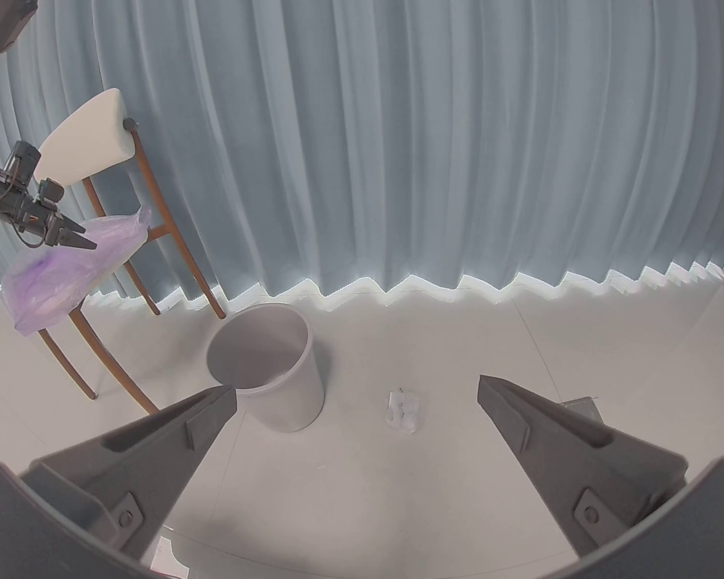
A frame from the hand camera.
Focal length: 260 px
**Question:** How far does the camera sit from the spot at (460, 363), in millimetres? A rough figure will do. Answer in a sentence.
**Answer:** I'd say 674 millimetres.

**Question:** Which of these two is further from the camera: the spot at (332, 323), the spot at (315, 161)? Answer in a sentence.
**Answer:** It would be the spot at (332, 323).

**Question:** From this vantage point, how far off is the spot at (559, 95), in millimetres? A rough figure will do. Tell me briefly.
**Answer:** Roughly 453 millimetres.

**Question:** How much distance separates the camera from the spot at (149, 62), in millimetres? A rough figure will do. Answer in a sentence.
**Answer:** It's 411 millimetres away.

